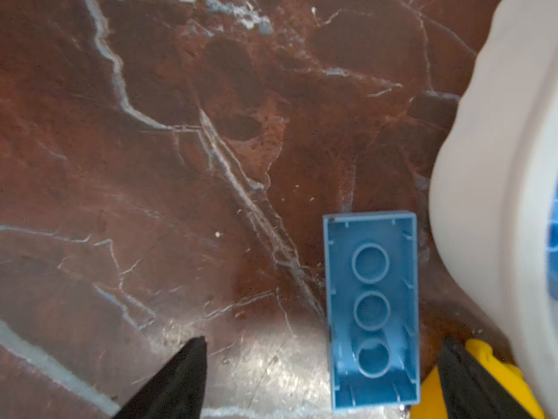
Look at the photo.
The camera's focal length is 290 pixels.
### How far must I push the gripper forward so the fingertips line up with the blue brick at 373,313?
1.1 centimetres

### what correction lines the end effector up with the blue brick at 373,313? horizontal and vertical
Right 1.8 centimetres / up 0.5 centimetres

